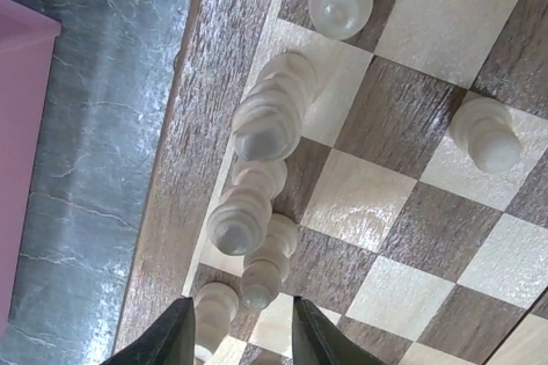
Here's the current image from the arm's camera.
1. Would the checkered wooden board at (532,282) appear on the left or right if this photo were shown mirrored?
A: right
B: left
B
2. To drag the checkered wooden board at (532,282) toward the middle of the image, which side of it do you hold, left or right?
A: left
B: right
A
